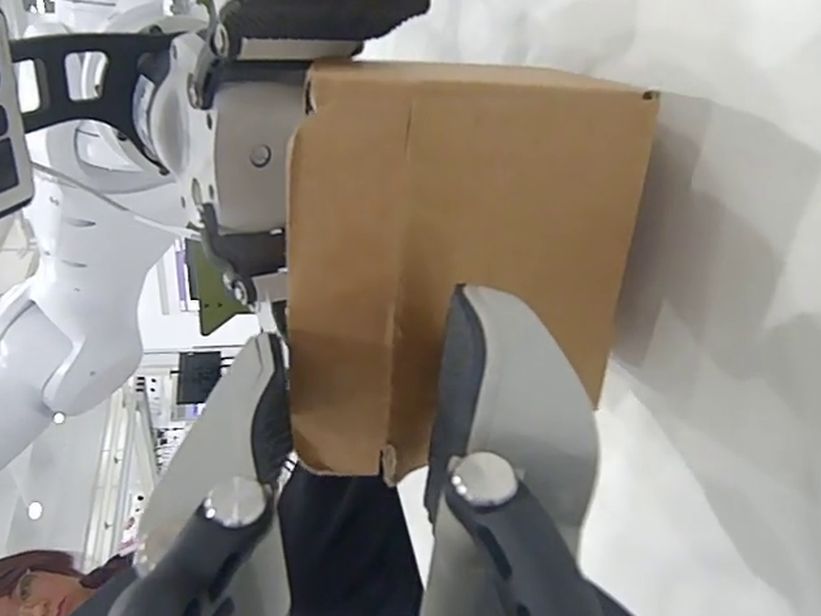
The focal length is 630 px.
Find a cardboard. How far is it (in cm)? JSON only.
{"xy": [464, 229], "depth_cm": 13.4}
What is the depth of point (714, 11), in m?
0.136
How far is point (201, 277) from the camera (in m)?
1.100
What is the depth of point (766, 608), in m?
0.134
